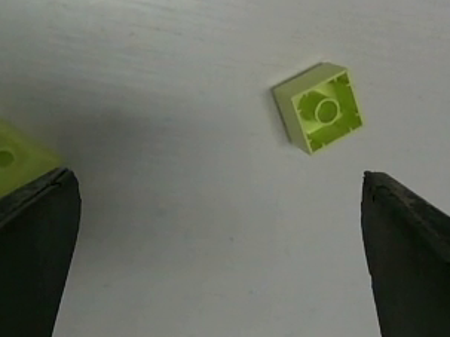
Q1. Robot gripper fingers open to 50 millimetres: is the lime brick at 317,104 too wide to fit between them?
[A] Yes
[B] No
A1. B

Q2. The camera is staying still. Which way should the lime brick at 317,104 move so it's centred from side to side in the photo?
[A] right
[B] left
A2. B

